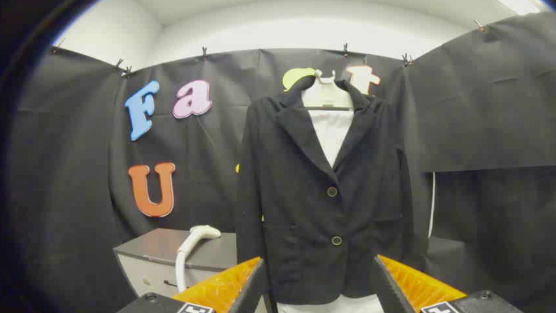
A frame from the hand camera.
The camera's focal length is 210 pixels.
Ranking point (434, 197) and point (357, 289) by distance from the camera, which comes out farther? point (434, 197)
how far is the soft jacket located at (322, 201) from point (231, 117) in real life around 67.1 centimetres
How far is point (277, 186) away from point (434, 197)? around 89.8 centimetres
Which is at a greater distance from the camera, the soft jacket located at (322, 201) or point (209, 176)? point (209, 176)
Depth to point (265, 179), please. around 46.0 centimetres
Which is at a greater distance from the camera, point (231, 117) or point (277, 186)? point (231, 117)
